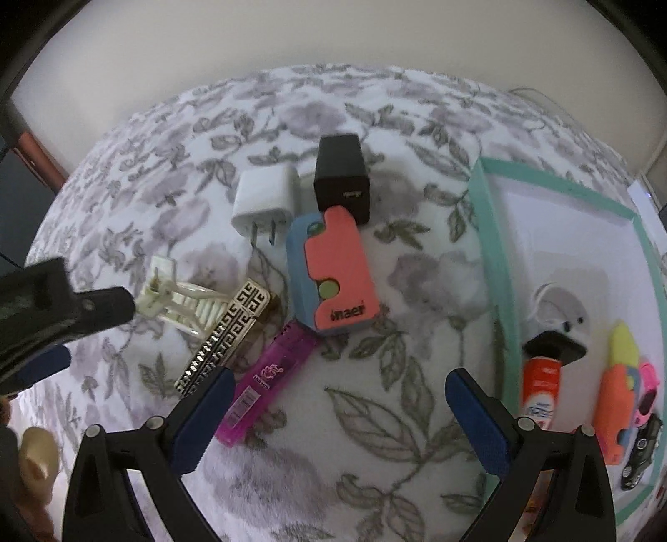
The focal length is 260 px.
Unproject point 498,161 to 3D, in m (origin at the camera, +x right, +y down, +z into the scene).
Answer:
(0.110, -0.091, 0.134)

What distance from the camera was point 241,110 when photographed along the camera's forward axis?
0.235 m

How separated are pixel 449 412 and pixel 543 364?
0.056m

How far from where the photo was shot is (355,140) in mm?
138

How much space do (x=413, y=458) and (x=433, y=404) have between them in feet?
0.099

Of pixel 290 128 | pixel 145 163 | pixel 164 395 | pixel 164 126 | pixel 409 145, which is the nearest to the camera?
pixel 164 395

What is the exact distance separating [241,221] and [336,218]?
0.192 ft

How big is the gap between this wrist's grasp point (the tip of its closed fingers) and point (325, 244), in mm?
62

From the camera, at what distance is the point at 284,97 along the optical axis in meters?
0.235

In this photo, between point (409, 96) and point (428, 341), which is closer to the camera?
point (428, 341)

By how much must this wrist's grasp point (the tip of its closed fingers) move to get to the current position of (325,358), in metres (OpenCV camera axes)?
(-0.008, -0.003, 0.000)

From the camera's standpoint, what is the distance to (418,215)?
15.6 cm

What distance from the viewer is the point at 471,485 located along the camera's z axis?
0.313ft

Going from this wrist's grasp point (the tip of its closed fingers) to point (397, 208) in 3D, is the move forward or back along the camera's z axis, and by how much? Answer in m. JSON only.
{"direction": "forward", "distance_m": 0.030}

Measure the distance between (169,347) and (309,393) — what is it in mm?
97

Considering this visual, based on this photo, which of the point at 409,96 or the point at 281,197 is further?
the point at 409,96

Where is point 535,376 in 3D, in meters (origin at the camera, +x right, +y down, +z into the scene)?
(0.098, 0.041, 0.095)

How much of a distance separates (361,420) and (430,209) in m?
0.135

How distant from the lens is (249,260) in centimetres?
15.5

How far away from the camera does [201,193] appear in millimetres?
185

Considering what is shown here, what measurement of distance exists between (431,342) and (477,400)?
0.172 ft

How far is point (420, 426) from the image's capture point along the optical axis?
112 millimetres

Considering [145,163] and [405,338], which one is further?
[145,163]

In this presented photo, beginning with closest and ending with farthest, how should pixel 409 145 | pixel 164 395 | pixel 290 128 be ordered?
pixel 164 395, pixel 409 145, pixel 290 128

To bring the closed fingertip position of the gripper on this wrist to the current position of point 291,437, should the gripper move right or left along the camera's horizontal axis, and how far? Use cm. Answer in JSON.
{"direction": "left", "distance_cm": 2.5}

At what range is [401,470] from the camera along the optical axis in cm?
10.5

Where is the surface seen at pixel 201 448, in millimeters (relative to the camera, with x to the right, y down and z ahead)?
(-47, 53, 68)
